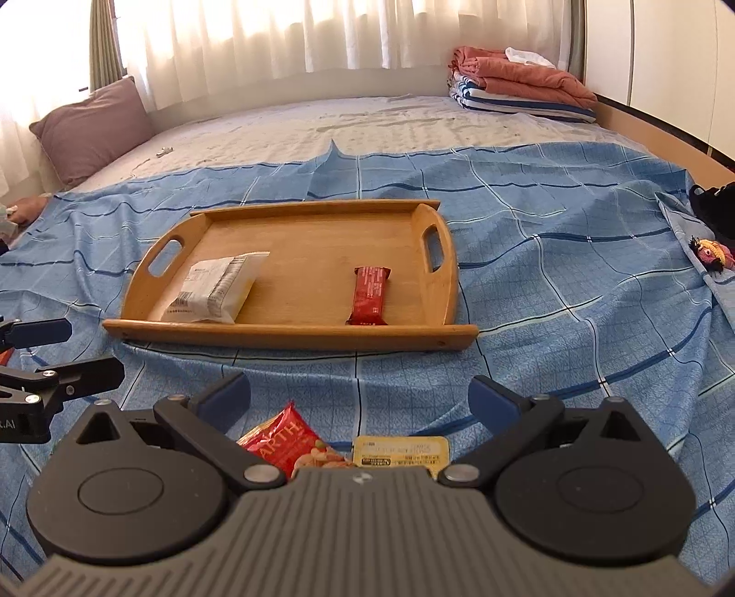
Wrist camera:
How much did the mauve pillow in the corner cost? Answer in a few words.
Can't tell from the photo.
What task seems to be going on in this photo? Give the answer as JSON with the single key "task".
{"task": "moving small packaged items to or from a tray"}
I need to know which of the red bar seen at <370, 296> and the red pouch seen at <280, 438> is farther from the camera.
The red bar is the more distant one.
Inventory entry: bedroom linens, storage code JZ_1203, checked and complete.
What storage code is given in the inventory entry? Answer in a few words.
JZ_1203
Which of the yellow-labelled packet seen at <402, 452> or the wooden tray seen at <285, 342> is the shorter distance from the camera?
The yellow-labelled packet is in front.
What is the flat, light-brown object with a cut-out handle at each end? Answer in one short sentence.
It is a wooden serving tray.
